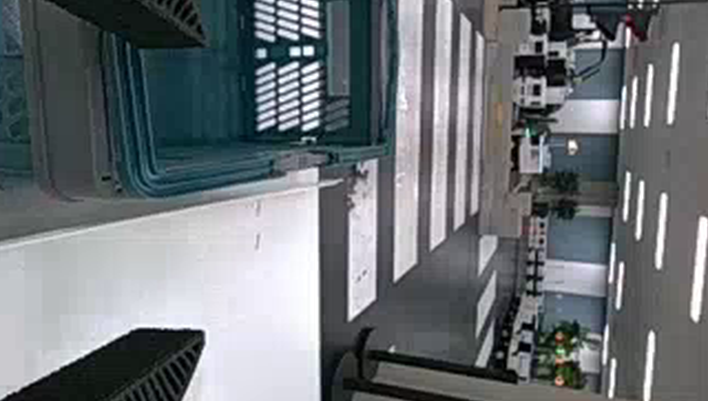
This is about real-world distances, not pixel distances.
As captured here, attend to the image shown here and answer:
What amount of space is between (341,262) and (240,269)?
79.50 inches

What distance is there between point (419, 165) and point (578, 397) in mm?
1897

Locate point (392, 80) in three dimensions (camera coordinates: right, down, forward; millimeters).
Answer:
(37, -113, 448)

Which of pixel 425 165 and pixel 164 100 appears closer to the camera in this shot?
pixel 164 100

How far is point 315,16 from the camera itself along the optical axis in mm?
463

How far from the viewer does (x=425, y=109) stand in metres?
3.75

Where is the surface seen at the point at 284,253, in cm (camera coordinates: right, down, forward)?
(-8.3, 6.4, 58.9)

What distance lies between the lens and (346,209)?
253.1 cm

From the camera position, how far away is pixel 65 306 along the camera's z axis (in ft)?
1.12

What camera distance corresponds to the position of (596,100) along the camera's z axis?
1288.1cm

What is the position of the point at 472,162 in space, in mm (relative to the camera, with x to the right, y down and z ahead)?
(1449, -461, 5762)

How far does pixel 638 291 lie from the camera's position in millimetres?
8959

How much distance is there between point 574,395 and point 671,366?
4.76 meters

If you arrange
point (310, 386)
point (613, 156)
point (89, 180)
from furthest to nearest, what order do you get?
point (613, 156)
point (310, 386)
point (89, 180)

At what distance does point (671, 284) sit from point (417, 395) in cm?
604.8

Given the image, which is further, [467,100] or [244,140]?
[467,100]

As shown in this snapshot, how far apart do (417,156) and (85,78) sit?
11.508 feet

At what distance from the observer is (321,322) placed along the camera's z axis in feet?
7.79

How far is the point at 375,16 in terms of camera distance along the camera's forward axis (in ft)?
1.42

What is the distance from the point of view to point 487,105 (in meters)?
6.44

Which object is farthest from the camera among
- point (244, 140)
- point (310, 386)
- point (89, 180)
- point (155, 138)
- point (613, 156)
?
point (613, 156)

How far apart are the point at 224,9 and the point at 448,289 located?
471.2 centimetres

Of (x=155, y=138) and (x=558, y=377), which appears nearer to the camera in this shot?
(x=155, y=138)
